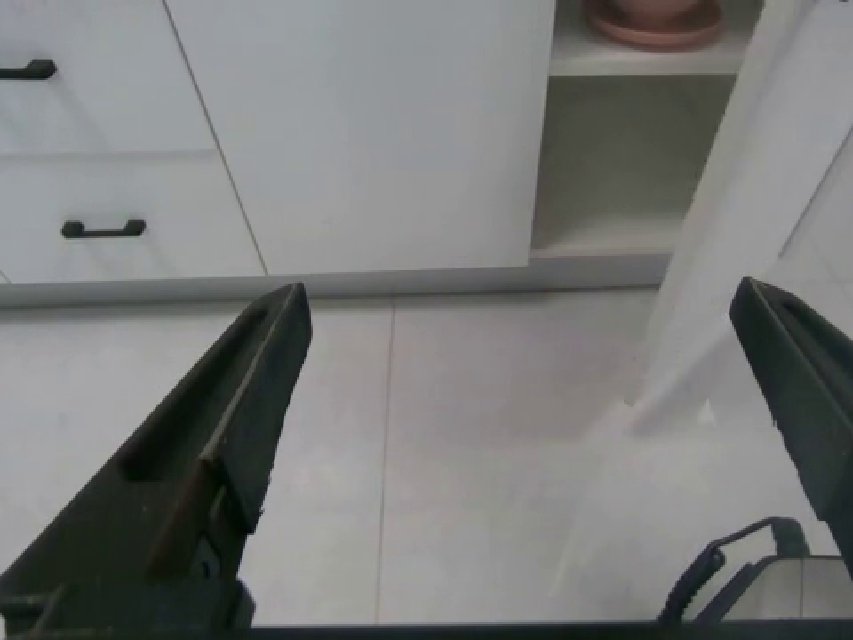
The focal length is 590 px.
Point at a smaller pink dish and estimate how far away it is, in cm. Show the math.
Pixel: (690, 32)
Edges: (592, 25), (720, 25)
Apparent span = 720 - 592 = 128 px
True span: about 15.4 cm
Depth = focal length * true span / apparent span = 590 * 15.4 / 128 = 71.0 cm
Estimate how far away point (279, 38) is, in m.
0.605
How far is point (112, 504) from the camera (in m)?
0.075
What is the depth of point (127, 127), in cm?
66.8
